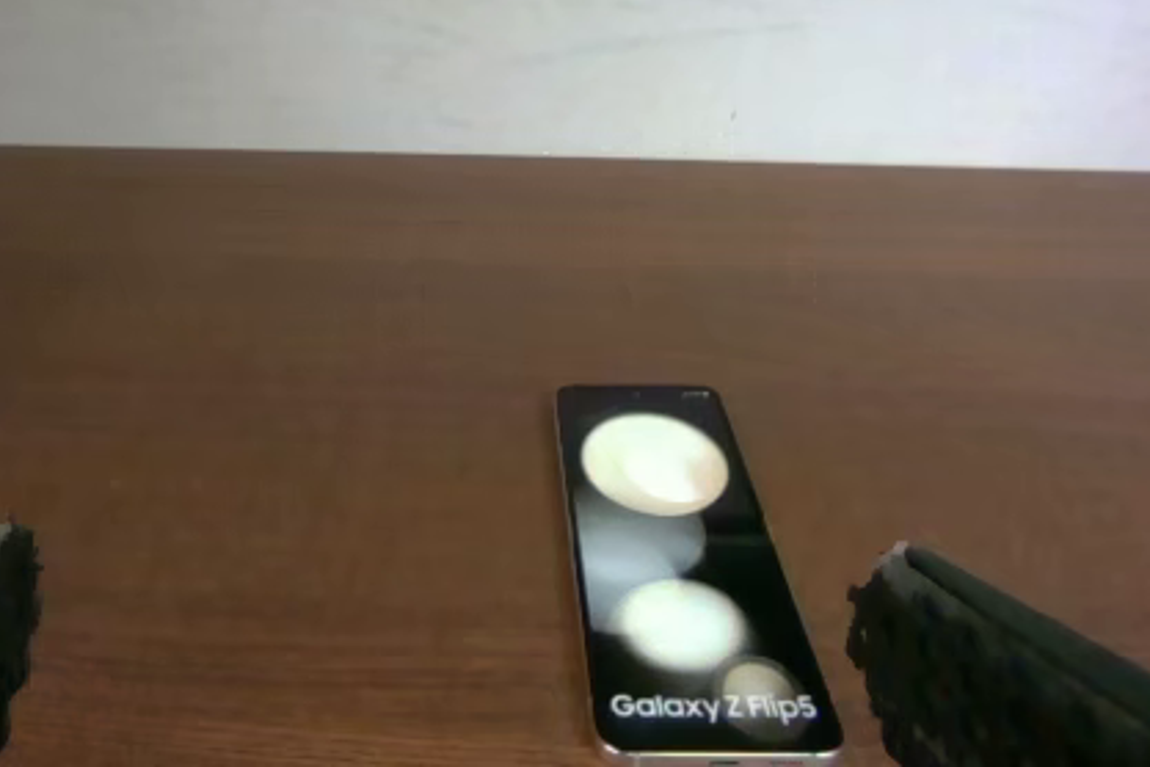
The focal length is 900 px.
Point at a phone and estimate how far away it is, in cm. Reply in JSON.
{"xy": [704, 680], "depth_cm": 26.4}
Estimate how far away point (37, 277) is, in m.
0.48
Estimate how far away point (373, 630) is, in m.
0.29
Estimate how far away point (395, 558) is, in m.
0.31
